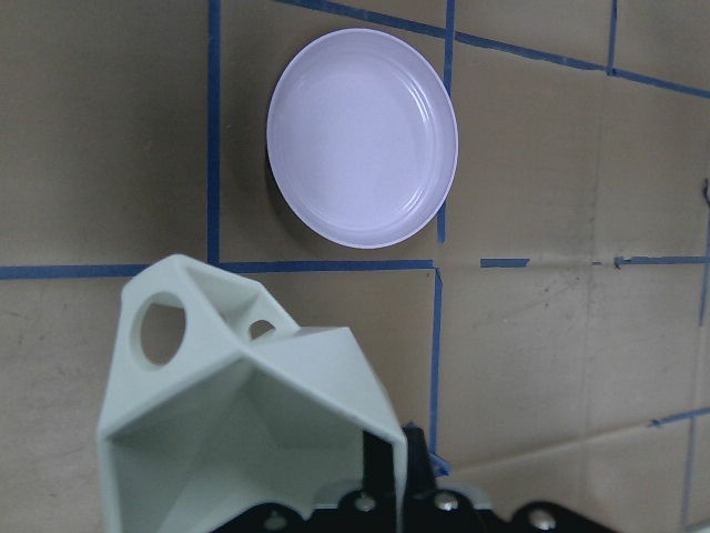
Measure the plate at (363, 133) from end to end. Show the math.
Real size ≈ 19.9 cm
Opposite edges: (362, 29), (362, 247)
Size in the image = 247 - 29 = 218 px
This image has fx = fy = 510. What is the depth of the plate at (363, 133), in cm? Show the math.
Depth = focal length · real size / size in the image = 510 · 19.9 / 218 = 46.6 cm
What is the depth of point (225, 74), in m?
0.438
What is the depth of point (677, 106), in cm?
70.4
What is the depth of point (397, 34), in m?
0.505
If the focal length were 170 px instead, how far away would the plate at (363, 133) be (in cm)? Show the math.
Depth = focal length · real size / size in the image = 170 · 19.9 / 218 = 15.5 cm
